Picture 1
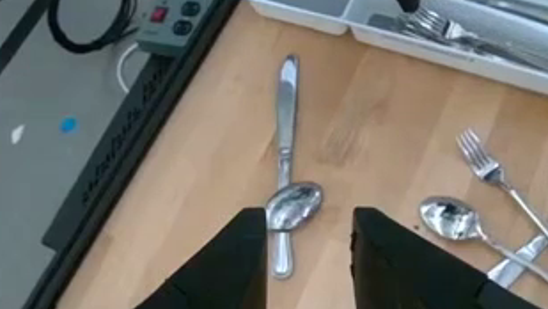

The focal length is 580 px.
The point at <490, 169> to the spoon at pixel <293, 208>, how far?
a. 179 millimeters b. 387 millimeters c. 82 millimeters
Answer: a
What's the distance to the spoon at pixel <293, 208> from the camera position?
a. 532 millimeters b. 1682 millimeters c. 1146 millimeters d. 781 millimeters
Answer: a
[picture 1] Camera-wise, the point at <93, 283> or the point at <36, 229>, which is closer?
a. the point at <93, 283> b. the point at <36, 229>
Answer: a
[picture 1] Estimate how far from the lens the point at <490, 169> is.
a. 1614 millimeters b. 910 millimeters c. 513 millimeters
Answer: c
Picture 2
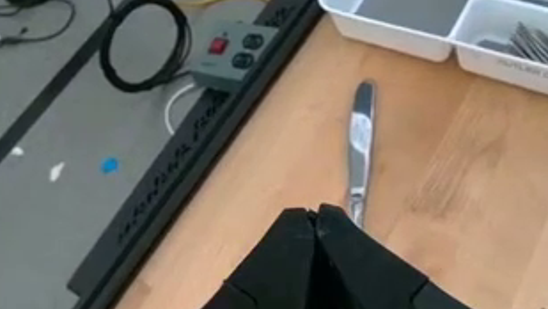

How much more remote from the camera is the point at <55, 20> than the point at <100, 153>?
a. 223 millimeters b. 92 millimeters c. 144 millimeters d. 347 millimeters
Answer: d
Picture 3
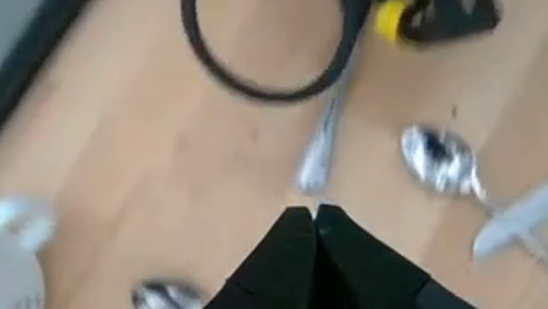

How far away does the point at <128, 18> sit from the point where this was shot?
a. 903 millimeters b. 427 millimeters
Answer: b
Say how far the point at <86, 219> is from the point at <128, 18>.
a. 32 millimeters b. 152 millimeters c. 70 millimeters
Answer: b
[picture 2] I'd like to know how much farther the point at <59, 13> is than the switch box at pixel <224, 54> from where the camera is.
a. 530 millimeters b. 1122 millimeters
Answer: b
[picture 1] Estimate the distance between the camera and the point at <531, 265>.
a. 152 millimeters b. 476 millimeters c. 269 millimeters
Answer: b
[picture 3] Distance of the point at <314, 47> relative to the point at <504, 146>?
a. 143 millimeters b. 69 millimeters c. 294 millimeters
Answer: a
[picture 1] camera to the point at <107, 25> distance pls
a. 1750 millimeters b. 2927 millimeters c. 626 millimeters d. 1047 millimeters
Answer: a
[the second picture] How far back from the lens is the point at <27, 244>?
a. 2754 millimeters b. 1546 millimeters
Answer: b
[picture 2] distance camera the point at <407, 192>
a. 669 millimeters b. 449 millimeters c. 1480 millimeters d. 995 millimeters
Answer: b
